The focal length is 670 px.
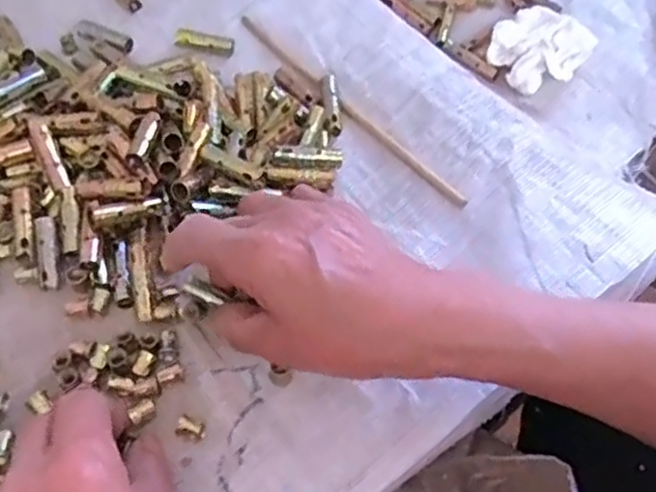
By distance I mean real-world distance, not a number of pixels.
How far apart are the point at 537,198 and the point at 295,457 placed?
0.672 ft

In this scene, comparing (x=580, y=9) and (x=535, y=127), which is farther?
(x=580, y=9)

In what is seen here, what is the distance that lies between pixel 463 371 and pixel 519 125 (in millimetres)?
208

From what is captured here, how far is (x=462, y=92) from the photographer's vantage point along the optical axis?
1.472ft

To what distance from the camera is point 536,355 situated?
273mm

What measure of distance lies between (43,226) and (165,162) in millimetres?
75

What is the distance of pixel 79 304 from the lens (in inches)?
13.81

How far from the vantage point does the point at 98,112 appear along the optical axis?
1.297ft

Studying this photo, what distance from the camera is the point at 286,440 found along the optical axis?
321 mm

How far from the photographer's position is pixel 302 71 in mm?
461

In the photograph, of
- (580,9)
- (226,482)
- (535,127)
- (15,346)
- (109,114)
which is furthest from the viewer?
(580,9)

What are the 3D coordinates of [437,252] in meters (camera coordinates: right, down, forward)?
(0.063, 0.004, 0.387)

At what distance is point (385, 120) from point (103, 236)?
0.19m

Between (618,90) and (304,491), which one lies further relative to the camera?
(618,90)

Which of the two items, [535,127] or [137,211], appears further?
[535,127]

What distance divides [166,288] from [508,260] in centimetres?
19.0

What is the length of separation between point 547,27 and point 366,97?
14.5 cm

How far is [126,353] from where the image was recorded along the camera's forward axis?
1.105 feet

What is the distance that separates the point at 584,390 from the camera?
276 mm

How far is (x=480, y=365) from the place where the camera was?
284mm

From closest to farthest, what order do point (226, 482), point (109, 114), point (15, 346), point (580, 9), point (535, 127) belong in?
point (226, 482) < point (15, 346) < point (109, 114) < point (535, 127) < point (580, 9)

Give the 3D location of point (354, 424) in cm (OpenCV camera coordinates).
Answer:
(1.3, 8.9, 33.1)

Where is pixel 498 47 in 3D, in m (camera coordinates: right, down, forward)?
(0.120, -0.140, 0.474)
